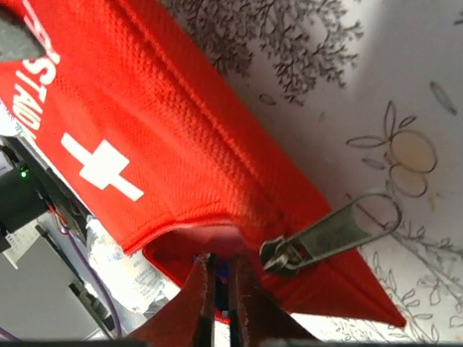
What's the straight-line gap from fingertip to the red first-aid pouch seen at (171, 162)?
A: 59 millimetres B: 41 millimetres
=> B: 41 millimetres
